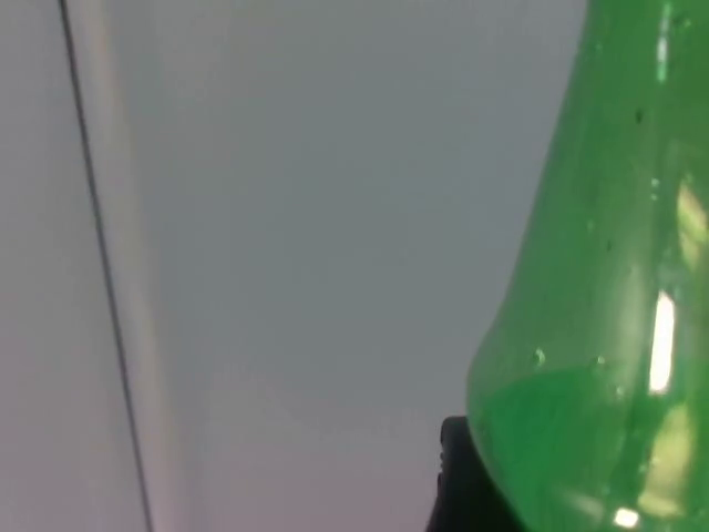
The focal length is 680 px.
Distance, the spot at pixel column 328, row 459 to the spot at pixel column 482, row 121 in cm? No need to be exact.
25 cm
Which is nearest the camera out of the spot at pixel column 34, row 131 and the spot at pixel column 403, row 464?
the spot at pixel column 34, row 131
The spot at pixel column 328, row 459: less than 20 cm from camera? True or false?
false
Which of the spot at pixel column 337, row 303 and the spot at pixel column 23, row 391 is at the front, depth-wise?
the spot at pixel column 23, row 391
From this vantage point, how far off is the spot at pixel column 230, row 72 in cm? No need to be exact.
37 cm
